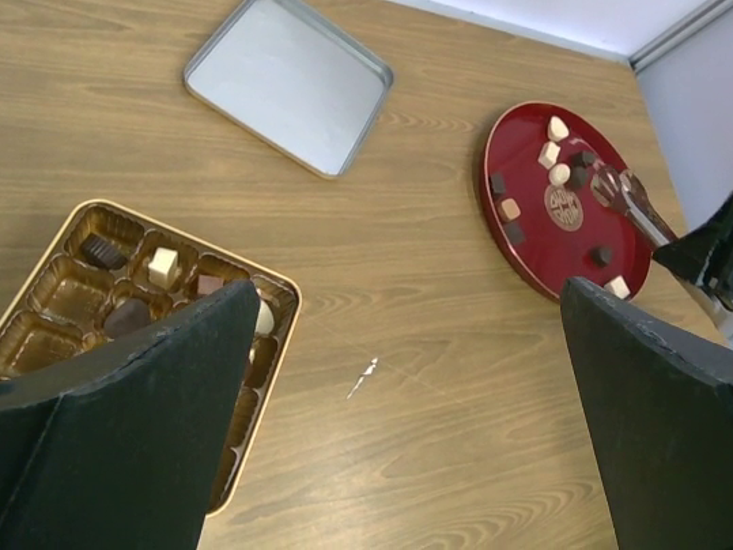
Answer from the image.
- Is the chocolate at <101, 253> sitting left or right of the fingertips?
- Left, as far as I can tell.
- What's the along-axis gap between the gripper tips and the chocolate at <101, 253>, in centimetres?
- Still 15.8 centimetres.
